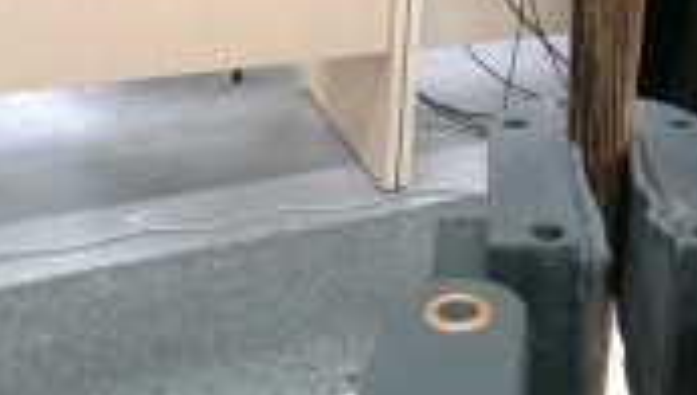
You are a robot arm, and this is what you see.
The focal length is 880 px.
<question>What's farther from the viewpoint: the surface at x=30, y=215 or the surface at x=251, y=356?</question>
<answer>the surface at x=30, y=215</answer>
<question>As seen in the photo, which lies farther from the camera: the surface at x=235, y=50 or the surface at x=545, y=312?</question>
<answer>the surface at x=235, y=50</answer>
<question>What's the depth of the surface at x=247, y=243 in this frame?</question>
<answer>1.77 m</answer>
<question>Roughly how far is the surface at x=207, y=66 from the surface at x=235, y=50 in the actual scene?</question>
<answer>0.06 m</answer>
<question>1 m: is the surface at x=324, y=259 farther than that from the camera?</question>
<answer>yes</answer>
<question>Measure how far the surface at x=30, y=215 and the surface at x=247, y=243 are from each other.</question>
<answer>0.43 m</answer>
<question>How far off is the surface at x=207, y=66 from whoever took this picture?</question>
<answer>1.65 m</answer>
<question>How long would a straight line from the surface at x=251, y=356 to the surface at x=545, y=312 be?</question>
<answer>1.45 m</answer>
